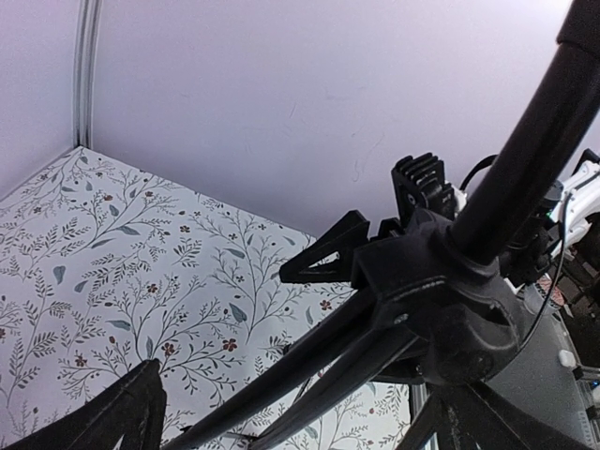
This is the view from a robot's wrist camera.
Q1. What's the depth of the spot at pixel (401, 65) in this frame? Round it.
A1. 17 in

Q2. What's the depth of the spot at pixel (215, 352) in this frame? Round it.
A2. 14 in

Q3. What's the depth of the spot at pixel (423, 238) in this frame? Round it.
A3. 4 in

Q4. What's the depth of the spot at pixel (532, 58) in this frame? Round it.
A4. 15 in

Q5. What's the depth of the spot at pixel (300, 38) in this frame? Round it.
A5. 17 in

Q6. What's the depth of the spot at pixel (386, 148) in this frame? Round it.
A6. 21 in

